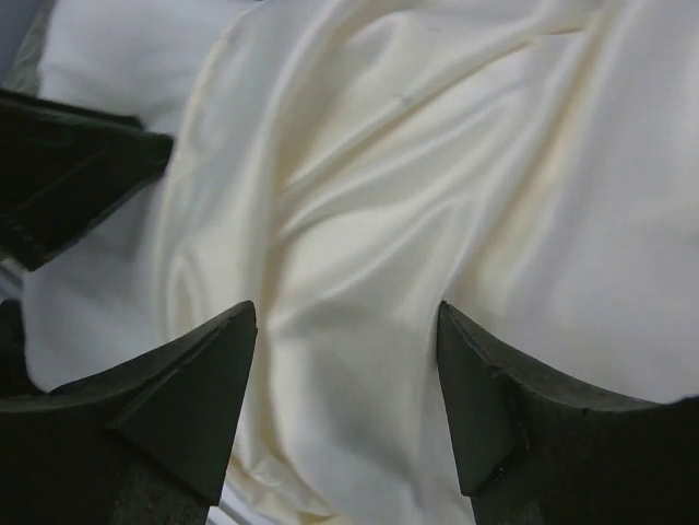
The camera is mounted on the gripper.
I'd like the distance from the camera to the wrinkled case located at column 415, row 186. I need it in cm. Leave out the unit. 16.4
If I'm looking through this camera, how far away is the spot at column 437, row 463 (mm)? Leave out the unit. 151
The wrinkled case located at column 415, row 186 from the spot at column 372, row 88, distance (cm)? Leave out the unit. 4.7
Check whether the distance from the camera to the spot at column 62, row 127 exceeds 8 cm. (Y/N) Y.
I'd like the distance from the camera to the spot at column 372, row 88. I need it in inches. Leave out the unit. 6.9
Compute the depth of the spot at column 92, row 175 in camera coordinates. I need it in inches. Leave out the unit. 7.6
